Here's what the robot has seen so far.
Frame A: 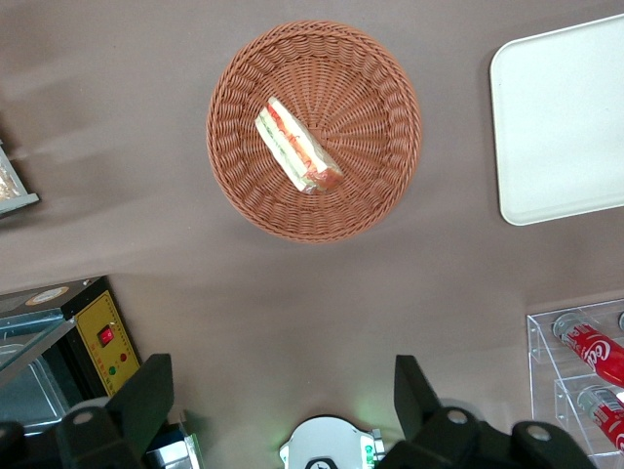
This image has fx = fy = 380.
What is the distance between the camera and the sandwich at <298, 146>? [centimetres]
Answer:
47.2
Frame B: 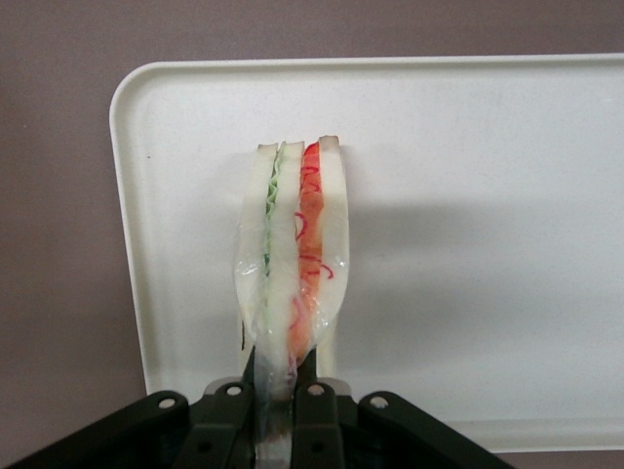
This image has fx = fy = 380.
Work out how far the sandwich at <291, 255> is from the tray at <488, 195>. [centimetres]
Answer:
15.4
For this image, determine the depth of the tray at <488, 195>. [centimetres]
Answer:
24.2
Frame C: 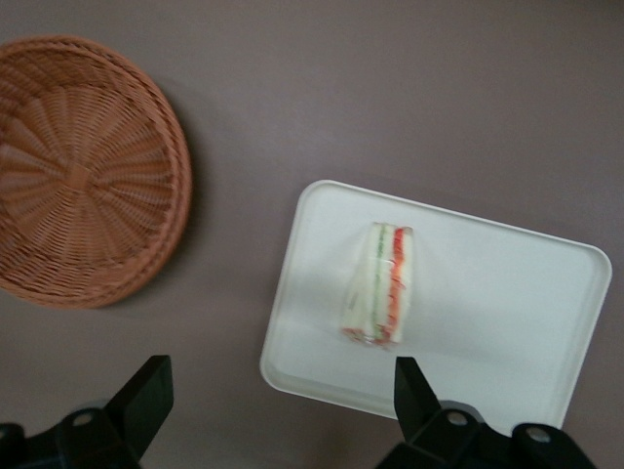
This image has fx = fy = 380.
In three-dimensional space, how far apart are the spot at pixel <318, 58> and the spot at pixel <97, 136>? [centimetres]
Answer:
27.4
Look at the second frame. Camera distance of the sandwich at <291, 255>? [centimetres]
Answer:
15.2
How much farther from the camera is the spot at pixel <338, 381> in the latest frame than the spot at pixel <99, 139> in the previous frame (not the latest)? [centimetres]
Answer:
24.1
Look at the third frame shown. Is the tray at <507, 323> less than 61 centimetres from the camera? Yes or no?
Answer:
Yes
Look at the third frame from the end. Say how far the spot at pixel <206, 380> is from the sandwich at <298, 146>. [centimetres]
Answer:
48.6
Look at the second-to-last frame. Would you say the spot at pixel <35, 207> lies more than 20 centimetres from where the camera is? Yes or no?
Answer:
Yes
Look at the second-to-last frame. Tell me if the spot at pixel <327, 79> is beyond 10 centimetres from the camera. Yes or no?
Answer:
Yes
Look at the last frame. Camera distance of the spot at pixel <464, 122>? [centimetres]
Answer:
43.9
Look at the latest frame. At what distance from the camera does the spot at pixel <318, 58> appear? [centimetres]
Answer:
43.8
